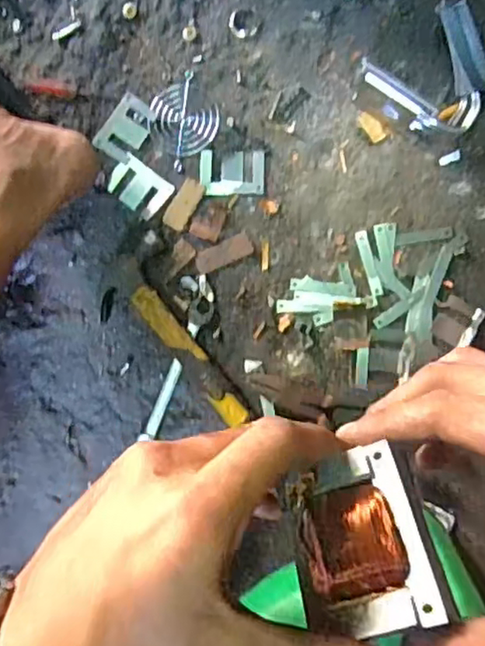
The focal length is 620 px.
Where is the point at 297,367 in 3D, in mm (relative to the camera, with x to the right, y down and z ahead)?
(54, 43, 624)

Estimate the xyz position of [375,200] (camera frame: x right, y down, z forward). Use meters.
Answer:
(0.132, -0.123, 0.618)

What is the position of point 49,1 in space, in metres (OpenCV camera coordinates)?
(-0.210, -0.350, 0.635)

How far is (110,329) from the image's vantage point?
0.637m

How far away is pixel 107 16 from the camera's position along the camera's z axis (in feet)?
2.059

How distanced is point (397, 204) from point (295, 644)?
47.1 cm

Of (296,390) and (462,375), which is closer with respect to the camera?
(462,375)

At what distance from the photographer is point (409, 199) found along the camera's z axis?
61.6cm

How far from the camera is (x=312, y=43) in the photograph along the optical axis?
613mm

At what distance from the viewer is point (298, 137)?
61.7 centimetres

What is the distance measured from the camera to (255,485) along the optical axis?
223mm

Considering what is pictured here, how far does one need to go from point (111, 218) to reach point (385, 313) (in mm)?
295

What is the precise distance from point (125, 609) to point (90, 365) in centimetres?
44.5

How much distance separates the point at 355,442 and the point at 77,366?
1.439 ft

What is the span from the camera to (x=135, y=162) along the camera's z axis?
62.9 cm

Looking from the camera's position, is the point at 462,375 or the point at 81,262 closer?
the point at 462,375

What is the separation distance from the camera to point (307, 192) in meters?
0.619

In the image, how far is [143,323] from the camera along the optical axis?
0.637 metres

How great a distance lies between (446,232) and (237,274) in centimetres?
21.1

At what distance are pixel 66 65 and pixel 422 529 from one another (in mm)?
583

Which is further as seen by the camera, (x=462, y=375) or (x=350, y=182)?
(x=350, y=182)
